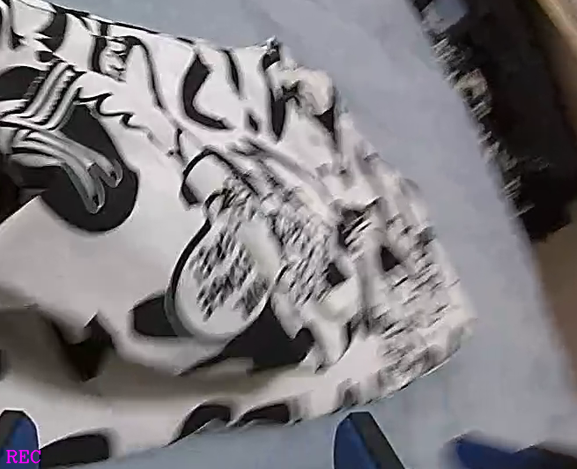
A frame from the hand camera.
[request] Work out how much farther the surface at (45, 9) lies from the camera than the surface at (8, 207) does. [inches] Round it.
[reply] 3 in
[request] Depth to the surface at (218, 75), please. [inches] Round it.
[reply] 16 in
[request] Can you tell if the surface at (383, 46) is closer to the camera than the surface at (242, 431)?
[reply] no
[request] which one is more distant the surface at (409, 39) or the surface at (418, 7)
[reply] the surface at (418, 7)
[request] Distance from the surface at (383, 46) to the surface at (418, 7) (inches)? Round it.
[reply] 26 in
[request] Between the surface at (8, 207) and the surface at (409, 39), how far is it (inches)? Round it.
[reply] 32 in
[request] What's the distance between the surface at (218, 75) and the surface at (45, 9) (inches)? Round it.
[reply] 5 in
